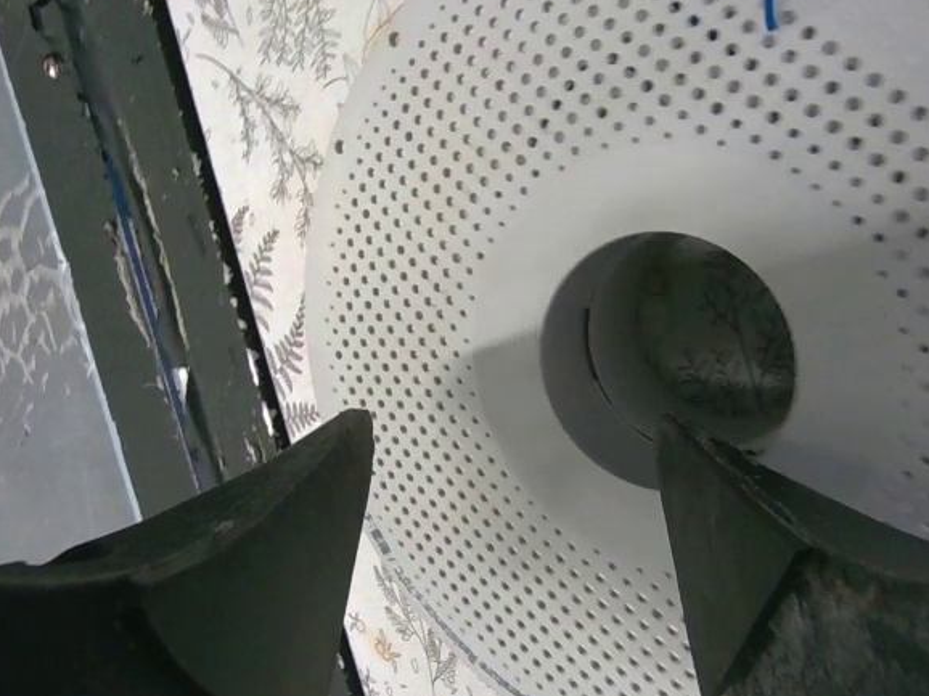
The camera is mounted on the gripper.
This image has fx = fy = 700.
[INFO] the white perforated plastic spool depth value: 0.11 m.
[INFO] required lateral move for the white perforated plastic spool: Right.
